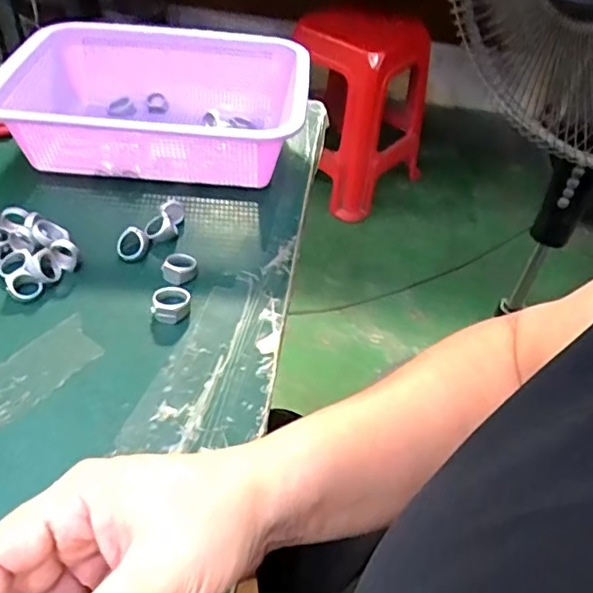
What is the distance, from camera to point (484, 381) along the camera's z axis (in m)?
0.310

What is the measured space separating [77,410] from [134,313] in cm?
8.2

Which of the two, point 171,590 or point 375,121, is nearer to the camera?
point 171,590

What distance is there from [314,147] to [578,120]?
31.4 centimetres

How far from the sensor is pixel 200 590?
20.5 centimetres

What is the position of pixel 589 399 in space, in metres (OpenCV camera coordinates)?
(0.094, 0.033, 0.185)

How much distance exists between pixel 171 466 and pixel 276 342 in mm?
174

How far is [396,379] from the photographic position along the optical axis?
312mm

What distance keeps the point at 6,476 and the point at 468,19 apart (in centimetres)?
63.2

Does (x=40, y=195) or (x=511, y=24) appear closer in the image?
(x=40, y=195)

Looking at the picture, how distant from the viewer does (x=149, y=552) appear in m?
0.202

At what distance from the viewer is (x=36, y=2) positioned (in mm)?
1605

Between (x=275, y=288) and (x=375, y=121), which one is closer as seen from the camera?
(x=275, y=288)

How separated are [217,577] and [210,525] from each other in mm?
18

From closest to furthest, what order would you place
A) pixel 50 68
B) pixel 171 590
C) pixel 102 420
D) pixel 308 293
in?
pixel 171 590, pixel 102 420, pixel 50 68, pixel 308 293

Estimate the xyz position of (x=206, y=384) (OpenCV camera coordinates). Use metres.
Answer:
(-0.057, 0.056, 0.363)

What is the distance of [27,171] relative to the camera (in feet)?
1.613

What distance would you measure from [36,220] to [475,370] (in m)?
0.332

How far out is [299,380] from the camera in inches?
48.80

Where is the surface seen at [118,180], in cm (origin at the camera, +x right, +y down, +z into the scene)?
(-15.6, -10.1, 49.1)

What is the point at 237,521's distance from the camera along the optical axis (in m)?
0.217

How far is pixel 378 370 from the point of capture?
4.280ft

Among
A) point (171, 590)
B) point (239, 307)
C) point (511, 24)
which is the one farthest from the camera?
point (511, 24)
